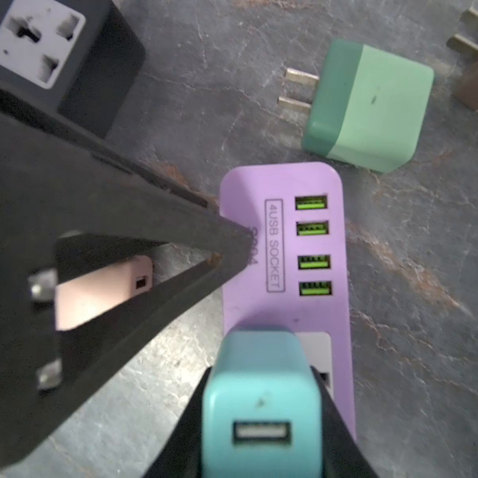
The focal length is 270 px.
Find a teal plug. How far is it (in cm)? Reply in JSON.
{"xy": [260, 417], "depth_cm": 6.2}
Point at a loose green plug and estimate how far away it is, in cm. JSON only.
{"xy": [368, 110], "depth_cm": 11.1}
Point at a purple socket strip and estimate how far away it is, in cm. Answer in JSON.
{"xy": [281, 247], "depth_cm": 10.5}
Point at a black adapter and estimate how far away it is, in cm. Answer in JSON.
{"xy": [44, 52], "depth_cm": 11.5}
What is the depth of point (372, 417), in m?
0.129
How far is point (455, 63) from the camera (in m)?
0.138
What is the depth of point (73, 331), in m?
0.073
